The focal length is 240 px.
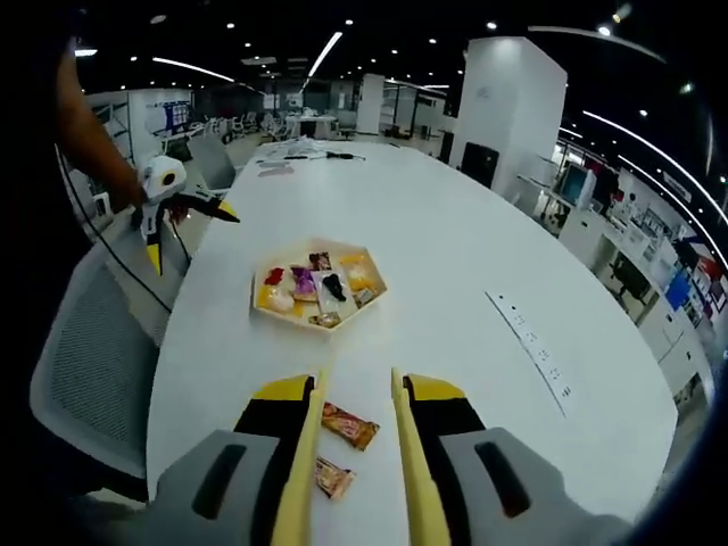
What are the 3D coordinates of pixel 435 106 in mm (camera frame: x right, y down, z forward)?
(2039, -4588, 5175)

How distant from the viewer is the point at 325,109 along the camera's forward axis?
5.44m

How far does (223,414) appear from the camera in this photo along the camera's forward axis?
211mm

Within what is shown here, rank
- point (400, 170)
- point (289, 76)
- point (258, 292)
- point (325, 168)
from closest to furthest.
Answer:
point (258, 292), point (325, 168), point (400, 170), point (289, 76)

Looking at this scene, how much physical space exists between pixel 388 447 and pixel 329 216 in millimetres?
526

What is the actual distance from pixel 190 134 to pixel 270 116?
2.33 metres

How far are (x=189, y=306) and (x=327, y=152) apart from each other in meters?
1.09

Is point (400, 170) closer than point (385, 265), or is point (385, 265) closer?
point (385, 265)

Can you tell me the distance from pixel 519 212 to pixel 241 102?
720.4 cm

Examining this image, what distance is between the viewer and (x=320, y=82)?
499.2cm

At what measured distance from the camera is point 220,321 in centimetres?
31.5

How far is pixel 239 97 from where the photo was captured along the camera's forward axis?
469.1 cm

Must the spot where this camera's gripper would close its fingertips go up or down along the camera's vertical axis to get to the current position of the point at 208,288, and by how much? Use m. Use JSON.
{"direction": "up", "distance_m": 0.030}

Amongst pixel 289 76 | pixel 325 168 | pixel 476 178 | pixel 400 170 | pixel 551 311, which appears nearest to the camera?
pixel 551 311

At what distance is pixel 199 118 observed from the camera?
463.2cm

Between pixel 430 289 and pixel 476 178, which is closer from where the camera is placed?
pixel 430 289

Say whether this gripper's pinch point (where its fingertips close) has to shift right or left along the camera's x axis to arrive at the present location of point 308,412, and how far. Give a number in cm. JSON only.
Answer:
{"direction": "left", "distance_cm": 3.0}

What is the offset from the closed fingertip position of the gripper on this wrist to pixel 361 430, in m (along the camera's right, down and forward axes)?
(-0.011, 0.112, 0.090)

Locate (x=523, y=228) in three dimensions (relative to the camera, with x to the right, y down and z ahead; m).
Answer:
(0.611, -0.172, 0.738)

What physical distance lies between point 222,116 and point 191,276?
727.1 cm

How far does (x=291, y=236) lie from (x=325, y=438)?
0.41 m

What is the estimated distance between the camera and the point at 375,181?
2.873 ft

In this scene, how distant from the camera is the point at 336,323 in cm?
33.1

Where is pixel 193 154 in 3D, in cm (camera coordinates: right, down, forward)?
(-98.7, -71.0, 103.8)

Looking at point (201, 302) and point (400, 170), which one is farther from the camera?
point (400, 170)

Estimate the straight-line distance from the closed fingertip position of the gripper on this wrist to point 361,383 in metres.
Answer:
0.17

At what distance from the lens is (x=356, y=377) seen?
28.0 cm
